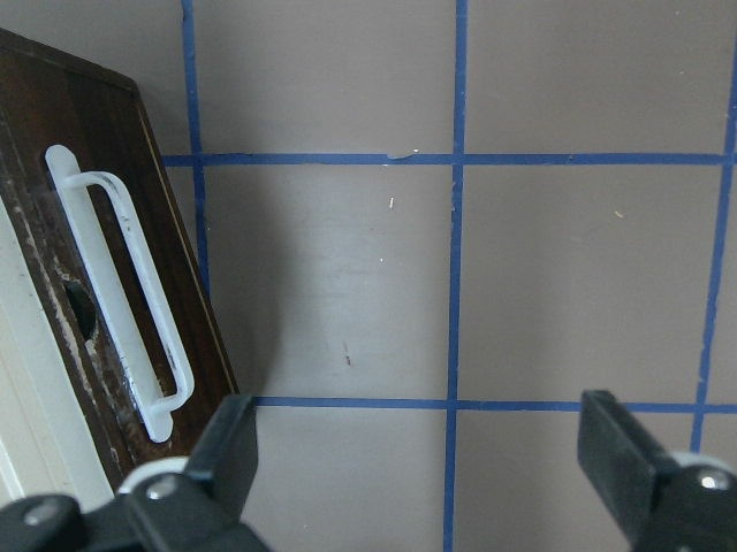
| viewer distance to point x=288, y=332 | 515 millimeters |
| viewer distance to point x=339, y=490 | 545 millimeters |
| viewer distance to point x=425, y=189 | 484 millimeters |
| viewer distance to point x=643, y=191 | 478 millimeters |
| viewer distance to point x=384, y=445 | 534 millimeters |
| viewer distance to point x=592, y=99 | 465 millimeters |
